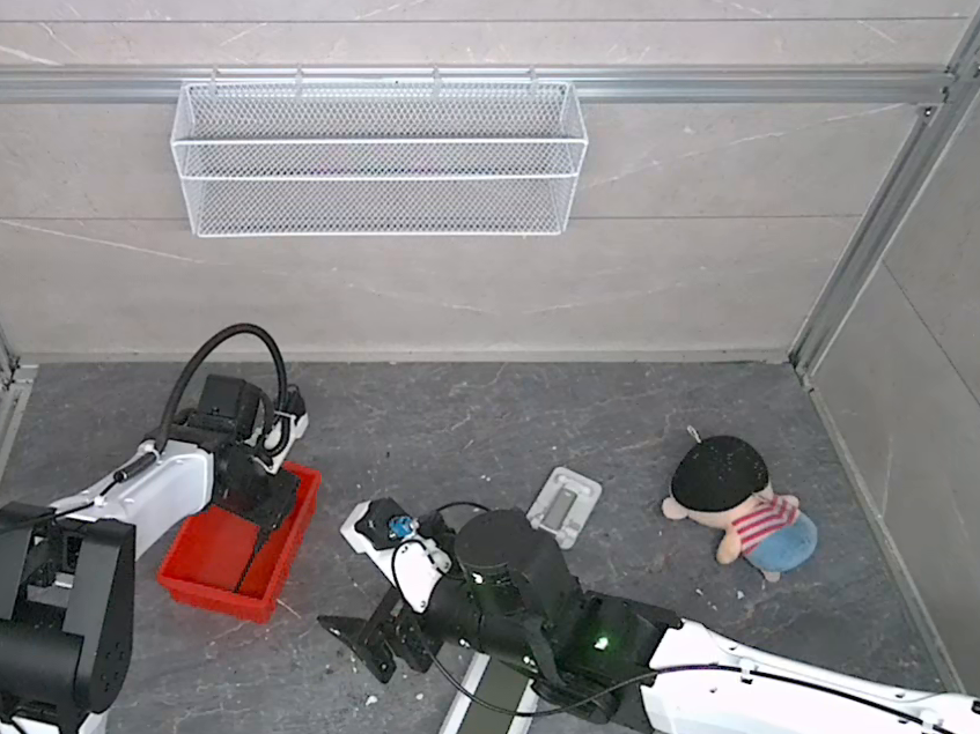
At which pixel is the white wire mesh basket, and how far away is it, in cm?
(242, 172), 95.9 cm
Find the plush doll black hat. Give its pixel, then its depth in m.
(719, 469), 1.000 m
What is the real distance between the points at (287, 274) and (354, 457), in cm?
27.2
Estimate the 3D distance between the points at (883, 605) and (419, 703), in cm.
56.4
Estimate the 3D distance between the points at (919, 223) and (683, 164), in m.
0.304
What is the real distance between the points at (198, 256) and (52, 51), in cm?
30.6
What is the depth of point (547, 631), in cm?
58.7
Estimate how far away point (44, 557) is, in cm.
58.4
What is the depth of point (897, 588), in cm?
105.3
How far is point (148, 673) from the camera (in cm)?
93.2
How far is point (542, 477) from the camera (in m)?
1.088
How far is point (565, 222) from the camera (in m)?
0.959
